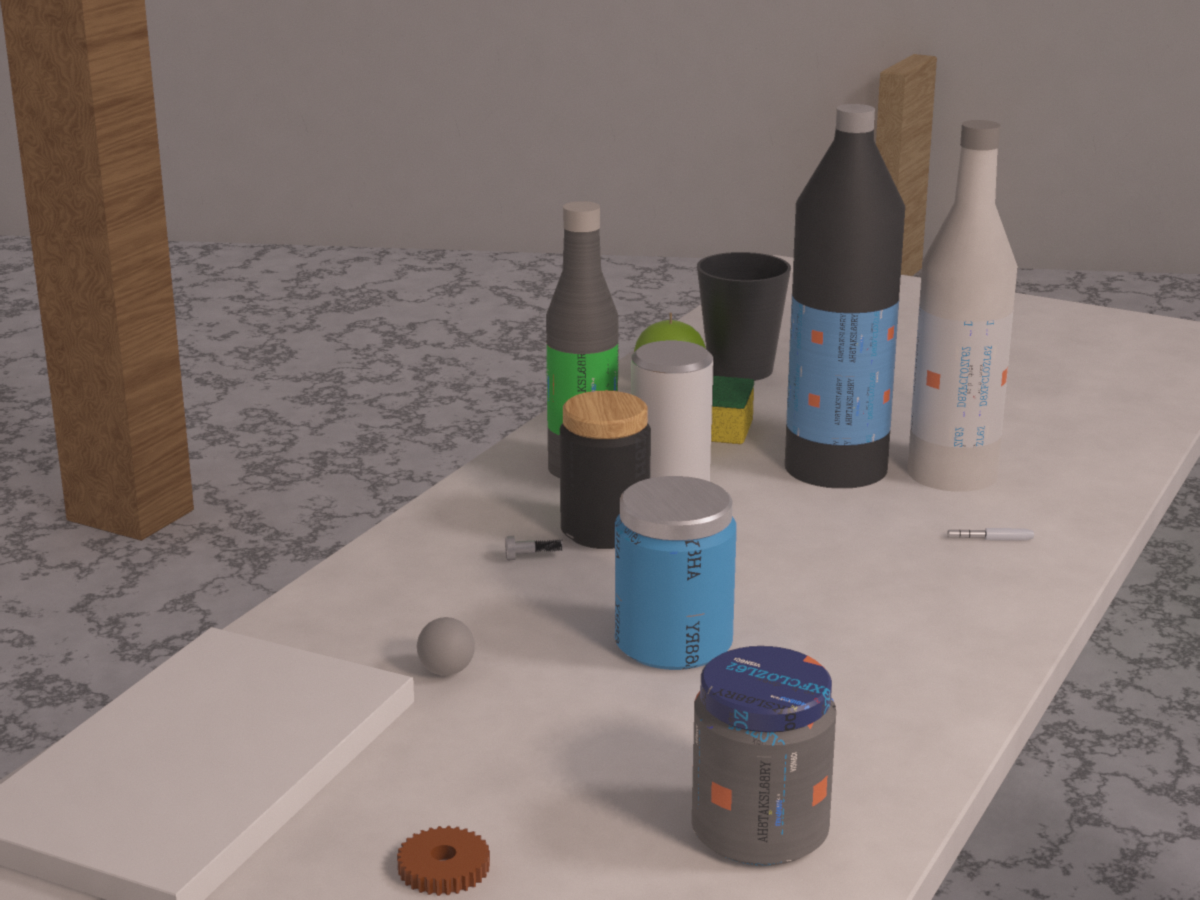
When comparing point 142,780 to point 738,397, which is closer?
point 142,780

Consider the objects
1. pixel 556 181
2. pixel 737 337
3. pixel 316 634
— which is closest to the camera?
pixel 316 634

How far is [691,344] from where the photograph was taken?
1.53 meters

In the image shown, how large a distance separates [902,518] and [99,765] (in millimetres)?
675

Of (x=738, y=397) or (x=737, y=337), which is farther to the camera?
(x=737, y=337)

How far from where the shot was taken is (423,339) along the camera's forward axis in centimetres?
419.7

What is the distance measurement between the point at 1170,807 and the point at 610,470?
1.42m

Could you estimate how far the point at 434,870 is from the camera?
1.07 meters

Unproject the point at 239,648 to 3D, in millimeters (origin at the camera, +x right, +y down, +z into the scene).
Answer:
(-247, 136, 1283)

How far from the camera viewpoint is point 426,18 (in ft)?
14.98

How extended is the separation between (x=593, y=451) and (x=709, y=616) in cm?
20.1

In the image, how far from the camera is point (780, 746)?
41.41 inches

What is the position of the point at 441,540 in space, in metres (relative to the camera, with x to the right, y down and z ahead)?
(-0.125, 0.071, 1.479)

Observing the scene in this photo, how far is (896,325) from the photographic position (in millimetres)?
1539

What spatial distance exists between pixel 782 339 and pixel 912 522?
1.404 feet

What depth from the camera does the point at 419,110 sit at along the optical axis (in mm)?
4662

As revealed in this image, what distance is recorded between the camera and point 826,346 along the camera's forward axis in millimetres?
1521
